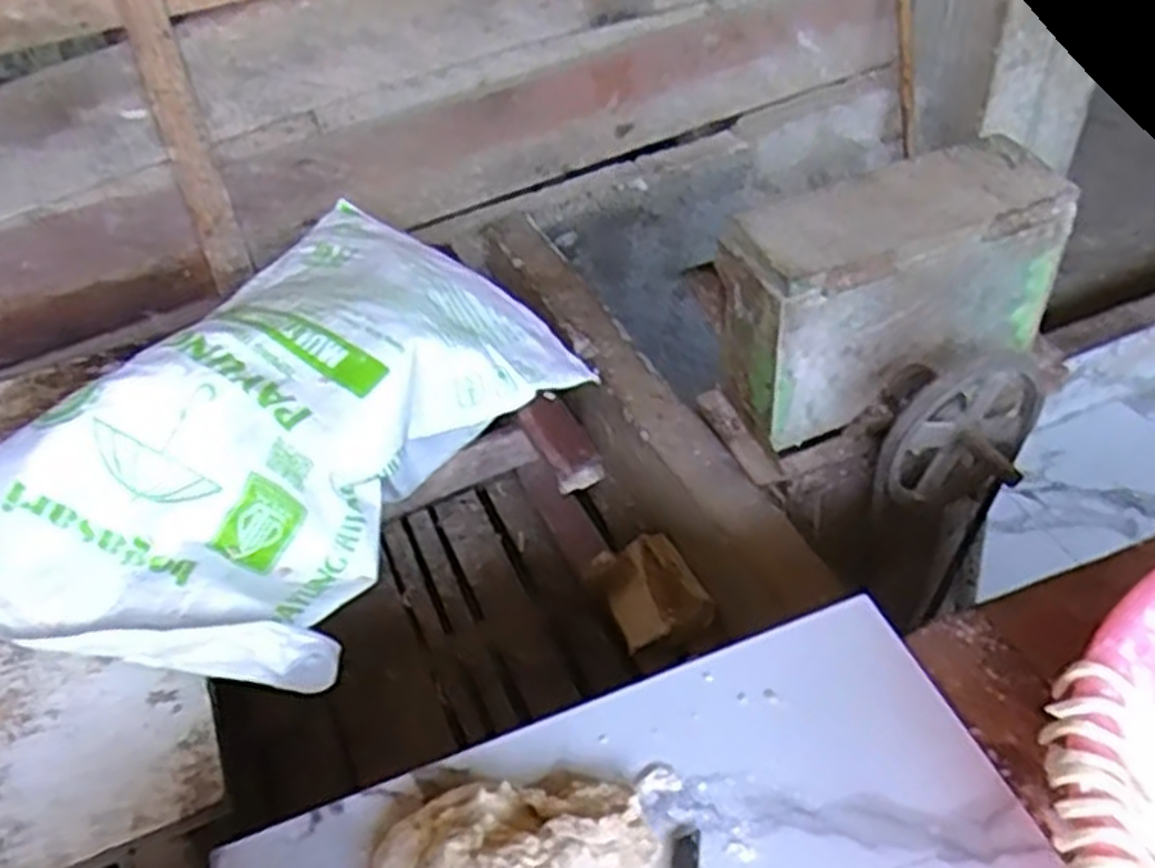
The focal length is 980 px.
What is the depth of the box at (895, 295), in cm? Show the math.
Edge pixels: (719, 334), (1076, 215)
Actual size ~ 41.7 cm
Apparent size = sqrt((1076 - 719)**2 + (334 - 215)**2) = 376 px
Distance = focal length * actual size / apparent size = 980 * 41.7 / 376 = 108.7 cm
